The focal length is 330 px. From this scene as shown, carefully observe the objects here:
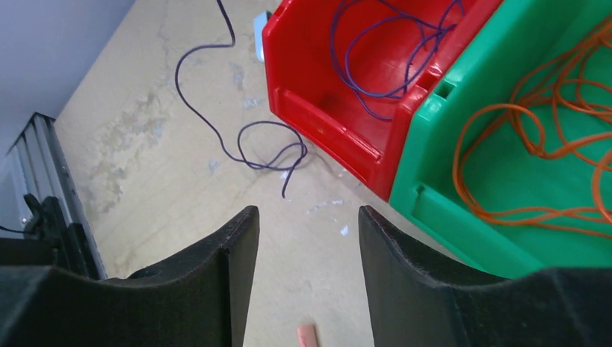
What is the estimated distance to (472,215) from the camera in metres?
0.15

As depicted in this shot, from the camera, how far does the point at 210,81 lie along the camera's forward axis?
0.35m

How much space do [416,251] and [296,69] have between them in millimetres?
179

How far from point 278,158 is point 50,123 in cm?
50.7

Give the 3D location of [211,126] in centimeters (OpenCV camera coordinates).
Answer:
(-9.6, -4.8, 33.1)

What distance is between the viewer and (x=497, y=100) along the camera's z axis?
0.17 meters

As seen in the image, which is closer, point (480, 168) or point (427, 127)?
point (427, 127)

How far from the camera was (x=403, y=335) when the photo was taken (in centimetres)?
7.7

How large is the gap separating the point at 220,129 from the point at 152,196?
109mm

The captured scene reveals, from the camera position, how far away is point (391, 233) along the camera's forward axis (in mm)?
106

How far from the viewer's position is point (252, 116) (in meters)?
0.31

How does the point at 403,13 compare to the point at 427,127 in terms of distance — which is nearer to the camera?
the point at 427,127

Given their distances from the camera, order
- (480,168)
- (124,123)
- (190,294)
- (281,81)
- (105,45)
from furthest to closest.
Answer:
(105,45) → (124,123) → (281,81) → (480,168) → (190,294)

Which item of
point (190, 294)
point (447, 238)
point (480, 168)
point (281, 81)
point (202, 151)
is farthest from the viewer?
point (202, 151)

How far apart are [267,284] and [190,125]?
0.631 feet

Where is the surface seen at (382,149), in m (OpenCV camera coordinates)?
(0.055, -0.017, 0.231)

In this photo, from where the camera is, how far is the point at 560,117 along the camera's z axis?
0.18m

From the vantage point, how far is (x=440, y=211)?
6.40 inches

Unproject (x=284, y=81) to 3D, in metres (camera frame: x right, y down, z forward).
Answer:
(-0.016, -0.066, 0.235)

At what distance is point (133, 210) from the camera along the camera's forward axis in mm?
362

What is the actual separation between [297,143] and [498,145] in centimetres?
14.6

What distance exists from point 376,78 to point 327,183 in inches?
3.52

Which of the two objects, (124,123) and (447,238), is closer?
(447,238)
